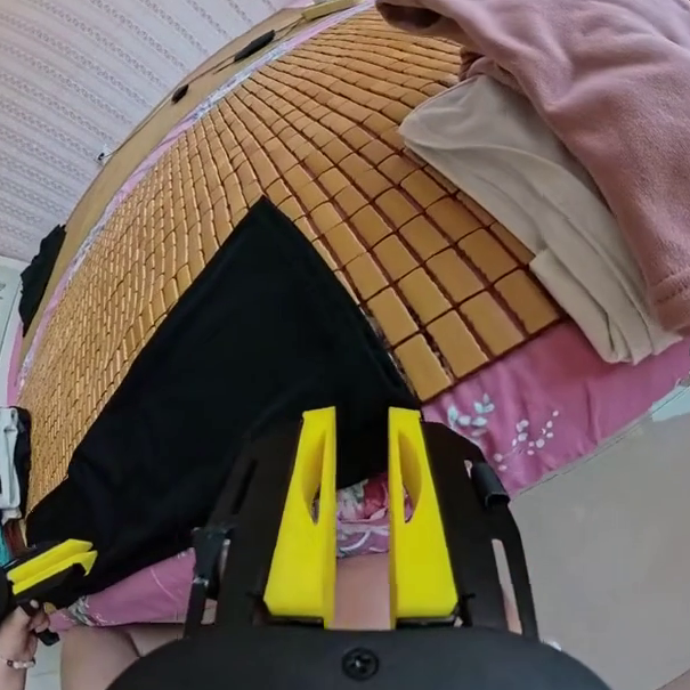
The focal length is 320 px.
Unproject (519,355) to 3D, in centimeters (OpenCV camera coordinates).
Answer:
(9.7, 0.3, 16.3)

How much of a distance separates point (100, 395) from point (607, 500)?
0.96 m

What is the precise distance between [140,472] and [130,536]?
7.6 cm

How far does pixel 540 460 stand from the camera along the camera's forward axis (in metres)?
0.16

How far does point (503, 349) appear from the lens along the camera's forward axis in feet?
0.54

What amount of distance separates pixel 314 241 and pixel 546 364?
0.20 m

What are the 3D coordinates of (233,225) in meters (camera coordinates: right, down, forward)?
(-0.123, -0.136, 0.340)

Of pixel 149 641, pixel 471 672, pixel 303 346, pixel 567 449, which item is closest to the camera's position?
pixel 471 672

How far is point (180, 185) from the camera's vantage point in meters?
0.50

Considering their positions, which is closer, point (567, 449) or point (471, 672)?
point (471, 672)

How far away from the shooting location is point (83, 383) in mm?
472

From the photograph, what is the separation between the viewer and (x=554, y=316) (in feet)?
0.52

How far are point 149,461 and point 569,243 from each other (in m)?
0.39

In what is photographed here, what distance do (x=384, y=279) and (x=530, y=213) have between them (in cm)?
10.4

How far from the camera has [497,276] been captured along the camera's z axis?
18.2 centimetres

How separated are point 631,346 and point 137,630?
2.717 ft

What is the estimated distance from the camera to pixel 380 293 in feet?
0.72

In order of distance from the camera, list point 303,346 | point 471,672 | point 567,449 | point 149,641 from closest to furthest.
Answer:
point 471,672, point 567,449, point 303,346, point 149,641

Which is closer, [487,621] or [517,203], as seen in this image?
[487,621]

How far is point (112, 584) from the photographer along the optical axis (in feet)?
0.91

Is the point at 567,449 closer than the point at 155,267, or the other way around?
the point at 567,449

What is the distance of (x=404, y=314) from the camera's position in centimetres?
20.4

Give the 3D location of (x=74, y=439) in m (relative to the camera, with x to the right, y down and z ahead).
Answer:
(-0.474, 0.136, 0.426)
